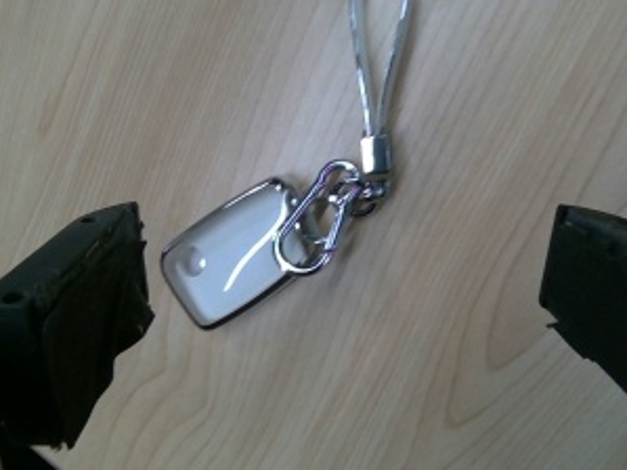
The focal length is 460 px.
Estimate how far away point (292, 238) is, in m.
0.173
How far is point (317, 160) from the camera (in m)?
0.177
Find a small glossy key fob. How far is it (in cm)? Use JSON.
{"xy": [221, 271], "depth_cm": 18.3}
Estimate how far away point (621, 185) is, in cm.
14.5
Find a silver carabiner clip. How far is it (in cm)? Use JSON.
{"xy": [336, 189], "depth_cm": 16.9}
